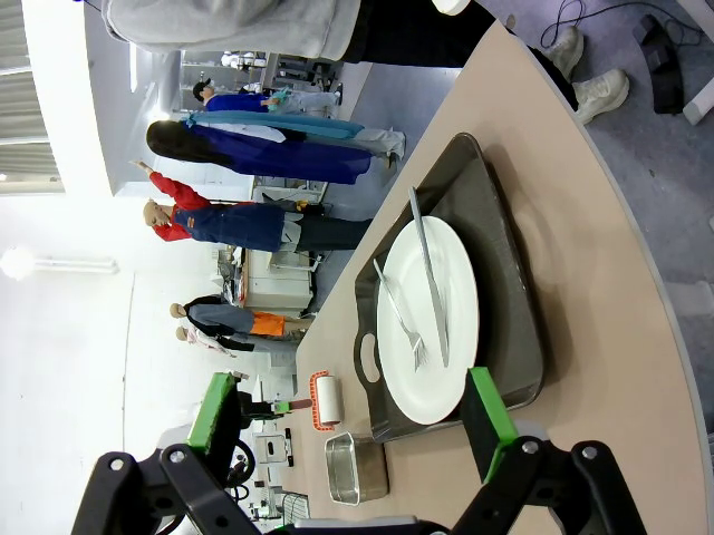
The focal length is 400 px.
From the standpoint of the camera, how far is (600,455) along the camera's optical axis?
0.084 meters

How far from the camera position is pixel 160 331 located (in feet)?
15.571

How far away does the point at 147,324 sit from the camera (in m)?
4.714

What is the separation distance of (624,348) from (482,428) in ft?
0.678

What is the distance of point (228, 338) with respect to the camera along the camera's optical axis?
179.44 inches

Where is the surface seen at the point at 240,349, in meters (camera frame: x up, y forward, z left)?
(-0.881, 4.568, 1.382)

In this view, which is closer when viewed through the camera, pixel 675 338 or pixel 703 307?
pixel 675 338

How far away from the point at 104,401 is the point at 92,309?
122.6 centimetres

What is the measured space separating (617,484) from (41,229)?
19.335ft

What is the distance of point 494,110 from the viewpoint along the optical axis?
0.403 meters

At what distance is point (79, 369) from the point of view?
407.8 cm

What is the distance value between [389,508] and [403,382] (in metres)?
0.244

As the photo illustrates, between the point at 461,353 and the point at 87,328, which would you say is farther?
the point at 87,328

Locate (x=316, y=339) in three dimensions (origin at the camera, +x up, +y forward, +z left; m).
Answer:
(-0.176, 1.085, 0.114)

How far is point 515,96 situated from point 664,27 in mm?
1010

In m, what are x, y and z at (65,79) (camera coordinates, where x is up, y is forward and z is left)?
(1.677, 2.536, 2.522)

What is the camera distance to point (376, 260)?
2.083 feet

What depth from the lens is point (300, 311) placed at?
4.840 metres

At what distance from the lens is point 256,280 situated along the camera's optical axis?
14.790ft

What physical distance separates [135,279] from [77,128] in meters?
2.325

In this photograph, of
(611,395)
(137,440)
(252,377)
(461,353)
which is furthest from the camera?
(252,377)

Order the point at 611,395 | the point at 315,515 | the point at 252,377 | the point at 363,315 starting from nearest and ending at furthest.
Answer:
the point at 611,395 < the point at 363,315 < the point at 315,515 < the point at 252,377

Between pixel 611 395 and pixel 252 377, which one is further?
pixel 252 377
